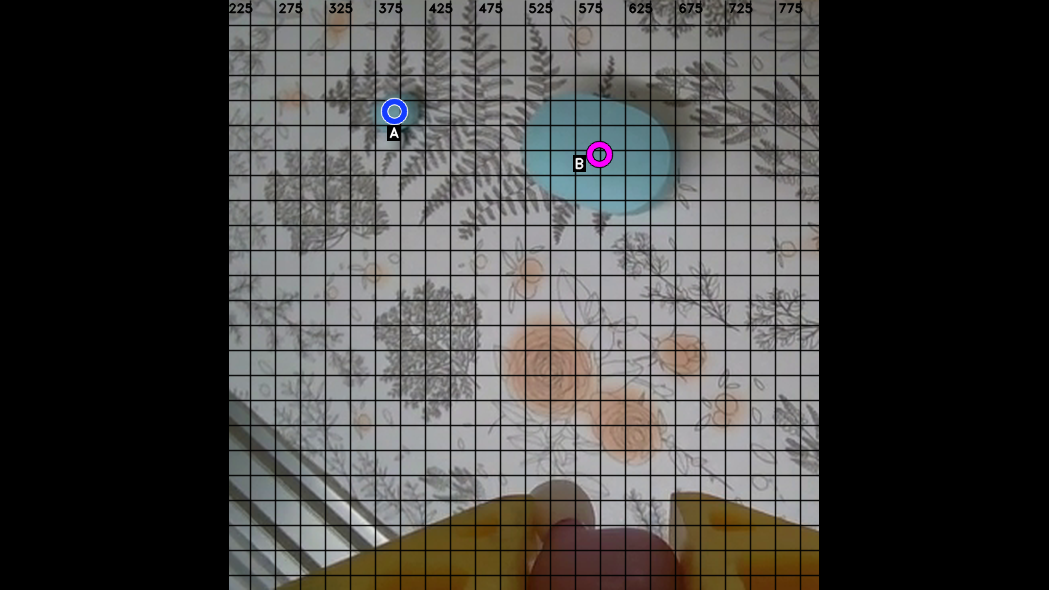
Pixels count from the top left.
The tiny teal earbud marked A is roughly 21 mm across.
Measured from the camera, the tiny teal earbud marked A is 274 mm away.
